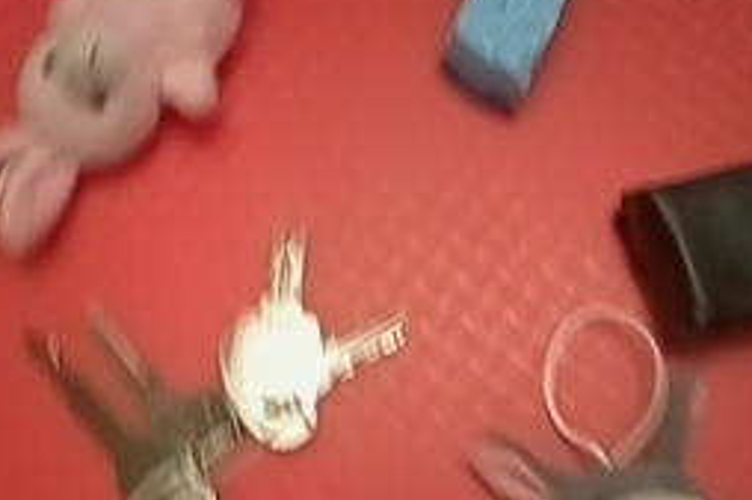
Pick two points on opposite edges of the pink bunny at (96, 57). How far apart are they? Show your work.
True size ≈ 4.1 cm
Edge pixels: (51, 13), (158, 119)
Size in the image = √((158 − 51)² + (119 − 13)²) = 151 px
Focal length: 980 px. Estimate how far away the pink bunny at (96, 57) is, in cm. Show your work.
Depth = focal length × true size ÷ size in the image = 980 × 4.1 ÷ 151 = 26.6 cm
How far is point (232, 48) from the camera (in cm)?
28.1
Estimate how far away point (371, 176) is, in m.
0.270
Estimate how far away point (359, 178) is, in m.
0.270
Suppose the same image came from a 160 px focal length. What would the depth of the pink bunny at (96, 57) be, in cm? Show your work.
Depth = focal length × true size ÷ size in the image = 160 × 4.1 ÷ 151 = 4.3 cm
